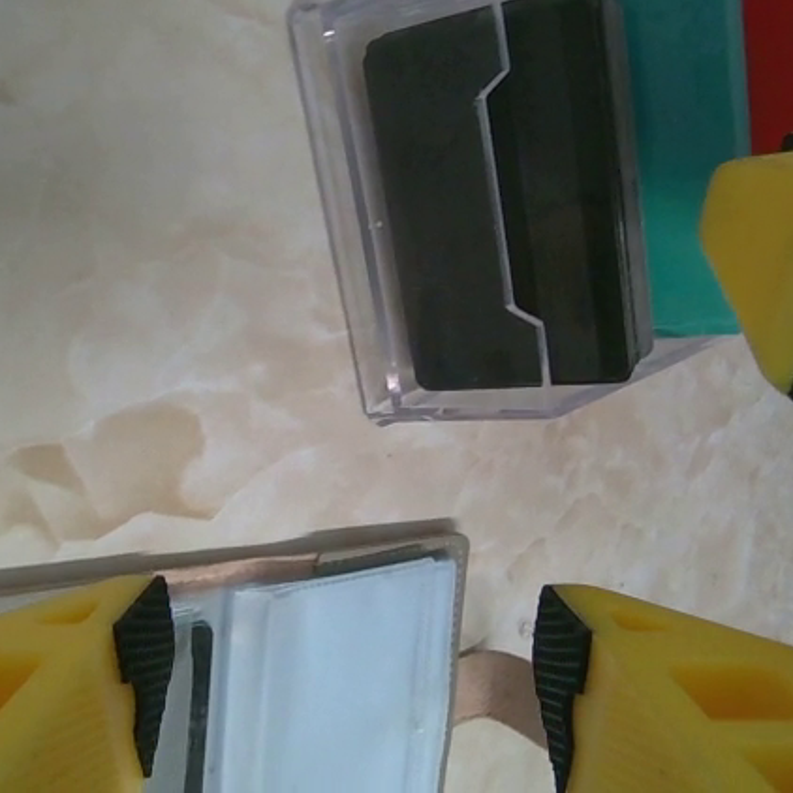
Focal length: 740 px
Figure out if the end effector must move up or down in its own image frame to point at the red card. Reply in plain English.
Shift up, then it points at the red card.
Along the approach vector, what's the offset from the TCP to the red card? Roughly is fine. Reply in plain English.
Approx. 14 cm.
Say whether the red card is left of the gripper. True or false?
False.
